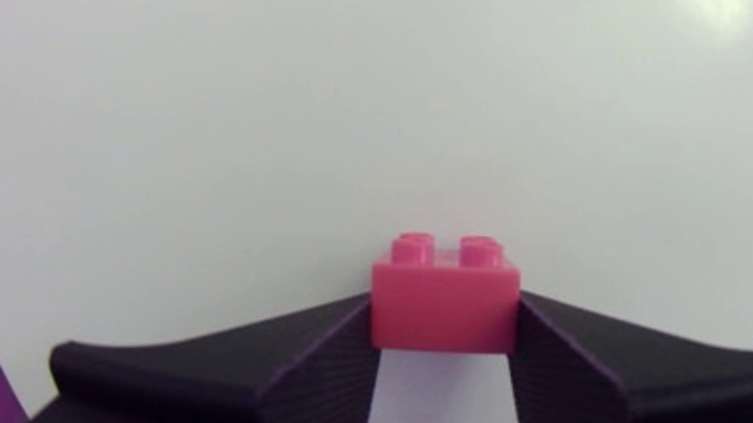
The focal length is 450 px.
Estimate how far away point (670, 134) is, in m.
0.126
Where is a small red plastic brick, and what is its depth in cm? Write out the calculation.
Location: (446, 292)
Edges: (373, 289), (518, 297)
Apparent size = sqrt((518 - 373)^2 + (297 - 289)^2) = 145 px
Physical size: about 3.3 cm
Distance = focal length * physical size / apparent size = 450 * 3.3 / 145 = 10.2 cm
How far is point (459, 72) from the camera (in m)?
0.131
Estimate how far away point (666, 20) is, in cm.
12.7
